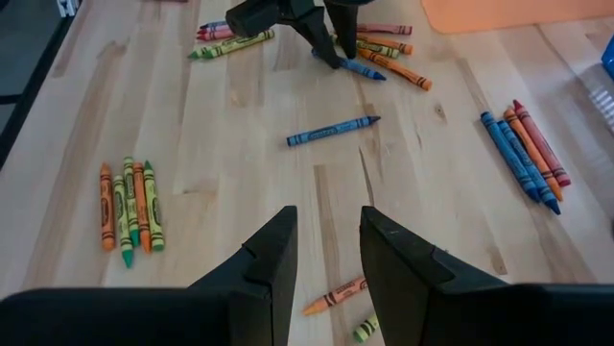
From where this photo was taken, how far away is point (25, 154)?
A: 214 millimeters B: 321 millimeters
B
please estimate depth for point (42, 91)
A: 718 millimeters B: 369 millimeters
B
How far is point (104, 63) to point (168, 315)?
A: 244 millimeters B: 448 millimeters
B
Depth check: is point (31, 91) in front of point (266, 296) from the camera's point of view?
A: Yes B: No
B
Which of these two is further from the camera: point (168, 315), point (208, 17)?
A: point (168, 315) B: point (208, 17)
B
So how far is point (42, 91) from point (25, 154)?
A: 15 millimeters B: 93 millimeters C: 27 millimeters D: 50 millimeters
B
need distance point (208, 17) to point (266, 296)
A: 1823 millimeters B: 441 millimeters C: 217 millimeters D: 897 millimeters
B
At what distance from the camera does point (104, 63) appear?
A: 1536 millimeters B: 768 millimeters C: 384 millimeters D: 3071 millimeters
C
